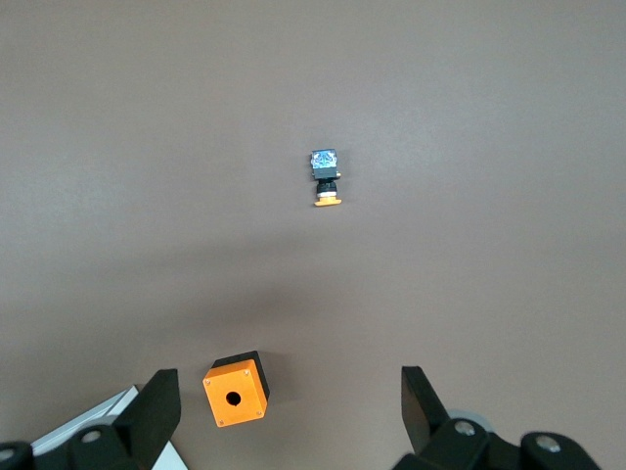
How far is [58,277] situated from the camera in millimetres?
592

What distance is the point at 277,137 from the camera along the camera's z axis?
0.554 meters

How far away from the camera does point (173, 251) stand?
580mm

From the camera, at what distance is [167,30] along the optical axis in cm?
53.9

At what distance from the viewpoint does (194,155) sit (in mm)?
561

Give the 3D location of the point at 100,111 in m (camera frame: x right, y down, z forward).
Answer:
(-0.319, -0.186, 0.557)

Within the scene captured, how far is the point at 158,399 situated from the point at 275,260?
44.6cm

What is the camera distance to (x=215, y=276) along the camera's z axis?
0.582 meters

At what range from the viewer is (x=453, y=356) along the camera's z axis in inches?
23.05

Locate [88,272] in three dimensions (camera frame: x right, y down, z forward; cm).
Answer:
(-35.6, 5.7, 58.9)

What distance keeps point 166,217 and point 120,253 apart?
0.306ft

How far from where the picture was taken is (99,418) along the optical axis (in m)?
0.563

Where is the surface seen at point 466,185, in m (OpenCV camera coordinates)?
(0.220, -0.075, 0.552)

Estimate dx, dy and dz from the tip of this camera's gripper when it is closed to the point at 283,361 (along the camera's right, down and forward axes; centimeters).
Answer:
(-4.0, 13.8, 43.2)

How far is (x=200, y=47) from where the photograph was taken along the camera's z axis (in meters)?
0.541

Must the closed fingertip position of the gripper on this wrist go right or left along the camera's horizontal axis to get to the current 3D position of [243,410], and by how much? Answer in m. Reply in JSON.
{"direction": "left", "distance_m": 0.093}

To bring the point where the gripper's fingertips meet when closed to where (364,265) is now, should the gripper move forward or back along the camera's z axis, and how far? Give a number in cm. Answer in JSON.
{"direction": "forward", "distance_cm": 40.8}

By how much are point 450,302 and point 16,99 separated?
0.719 meters

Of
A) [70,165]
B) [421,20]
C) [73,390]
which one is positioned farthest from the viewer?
[73,390]

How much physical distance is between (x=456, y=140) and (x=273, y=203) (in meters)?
0.281

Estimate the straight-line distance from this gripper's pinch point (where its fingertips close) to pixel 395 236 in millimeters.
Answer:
426

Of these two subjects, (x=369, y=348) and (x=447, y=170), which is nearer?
(x=447, y=170)

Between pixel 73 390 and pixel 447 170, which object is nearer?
pixel 447 170

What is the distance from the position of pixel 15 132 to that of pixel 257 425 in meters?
0.588

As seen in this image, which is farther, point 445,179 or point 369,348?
point 369,348

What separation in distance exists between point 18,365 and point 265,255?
0.450 metres

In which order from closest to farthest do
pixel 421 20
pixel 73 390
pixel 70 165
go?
pixel 421 20
pixel 70 165
pixel 73 390
